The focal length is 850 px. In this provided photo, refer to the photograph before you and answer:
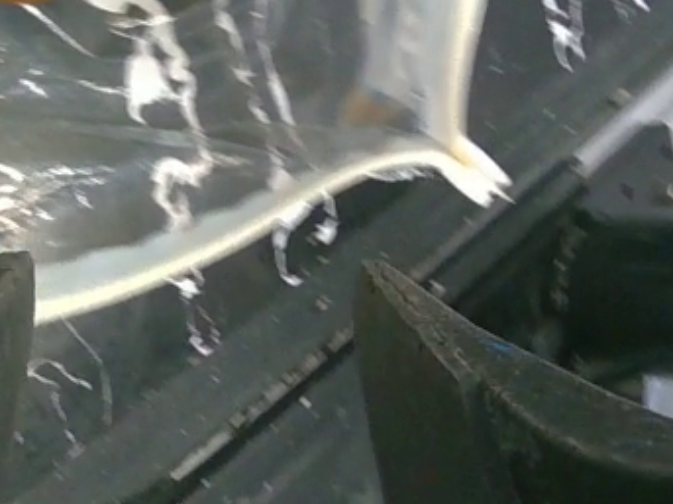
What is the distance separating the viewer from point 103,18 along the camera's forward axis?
21.7cm

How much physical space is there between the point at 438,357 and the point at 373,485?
21.4 cm

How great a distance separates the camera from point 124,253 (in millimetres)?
222

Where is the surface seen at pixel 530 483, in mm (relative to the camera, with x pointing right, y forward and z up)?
(16, 77, -19)

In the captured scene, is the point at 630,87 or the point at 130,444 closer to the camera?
the point at 130,444

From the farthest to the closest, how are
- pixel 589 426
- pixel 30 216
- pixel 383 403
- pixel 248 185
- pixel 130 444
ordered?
1. pixel 248 185
2. pixel 130 444
3. pixel 30 216
4. pixel 383 403
5. pixel 589 426

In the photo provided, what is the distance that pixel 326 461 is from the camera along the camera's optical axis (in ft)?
0.95

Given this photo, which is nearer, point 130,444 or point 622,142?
point 130,444

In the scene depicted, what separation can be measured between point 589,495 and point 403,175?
0.24 metres

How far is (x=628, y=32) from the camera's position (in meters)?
0.42

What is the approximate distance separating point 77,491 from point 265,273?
0.276 ft

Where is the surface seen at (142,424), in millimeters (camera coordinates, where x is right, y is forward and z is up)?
(-55, 238, -48)

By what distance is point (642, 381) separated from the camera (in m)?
0.34

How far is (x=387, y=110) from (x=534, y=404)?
0.13 metres

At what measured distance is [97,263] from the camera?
0.705 ft

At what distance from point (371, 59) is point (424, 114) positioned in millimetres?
20

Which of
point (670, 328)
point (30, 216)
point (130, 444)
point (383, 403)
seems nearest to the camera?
point (383, 403)

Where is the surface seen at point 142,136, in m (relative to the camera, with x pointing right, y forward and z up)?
(-0.054, 0.229, 0.032)

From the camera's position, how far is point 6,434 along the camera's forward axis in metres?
0.13

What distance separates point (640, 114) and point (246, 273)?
249 mm

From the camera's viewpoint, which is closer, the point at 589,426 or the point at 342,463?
the point at 589,426

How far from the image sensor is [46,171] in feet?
0.69

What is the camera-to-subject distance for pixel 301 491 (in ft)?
0.93
